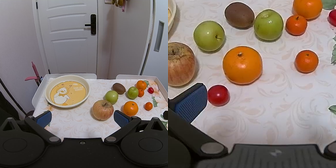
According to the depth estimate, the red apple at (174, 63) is 31.3 centimeters from the camera.
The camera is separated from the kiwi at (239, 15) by 39.0 centimeters.
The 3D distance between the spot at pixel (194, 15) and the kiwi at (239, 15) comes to 12.3 centimeters.
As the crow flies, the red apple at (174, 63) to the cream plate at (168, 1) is 22.7 centimeters.
